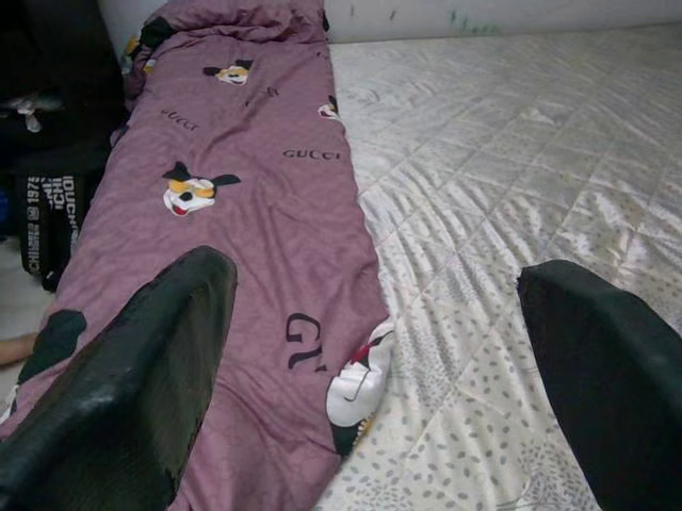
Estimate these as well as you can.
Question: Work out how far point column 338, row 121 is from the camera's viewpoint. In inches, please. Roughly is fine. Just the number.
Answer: 34

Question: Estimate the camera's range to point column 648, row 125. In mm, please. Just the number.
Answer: 901

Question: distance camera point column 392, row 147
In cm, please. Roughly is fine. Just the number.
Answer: 84

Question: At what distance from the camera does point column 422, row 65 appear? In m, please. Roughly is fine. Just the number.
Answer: 1.16

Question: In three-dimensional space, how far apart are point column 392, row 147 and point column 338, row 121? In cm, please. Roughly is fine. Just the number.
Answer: 12

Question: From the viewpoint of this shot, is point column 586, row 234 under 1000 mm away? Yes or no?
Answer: yes

